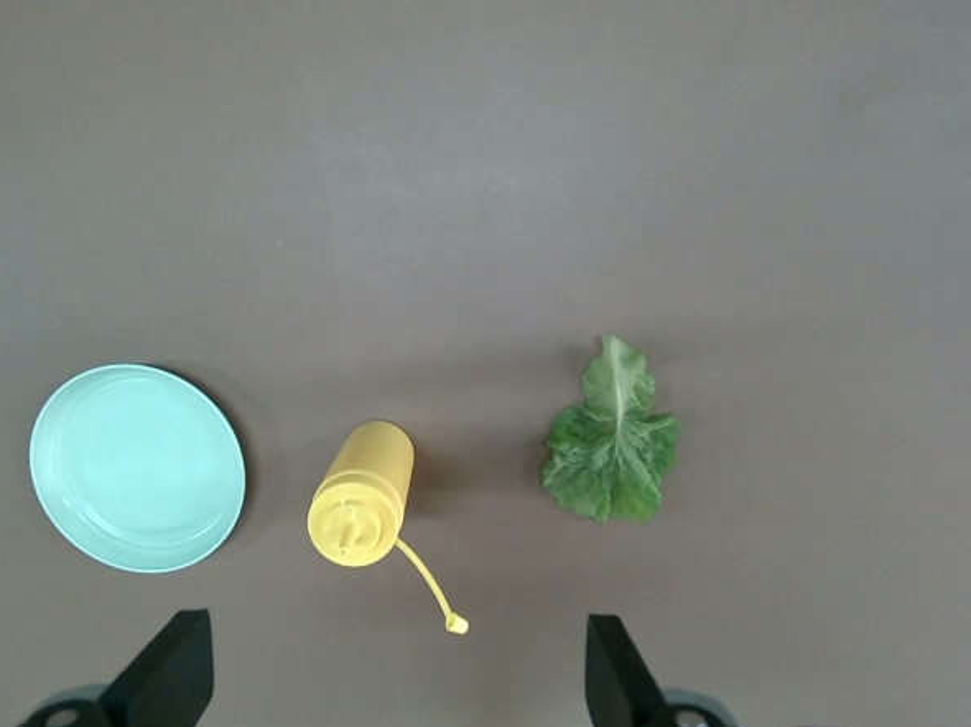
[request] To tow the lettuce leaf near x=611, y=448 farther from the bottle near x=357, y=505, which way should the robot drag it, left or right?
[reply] Right.
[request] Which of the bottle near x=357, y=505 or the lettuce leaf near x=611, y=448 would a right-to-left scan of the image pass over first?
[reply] The lettuce leaf.
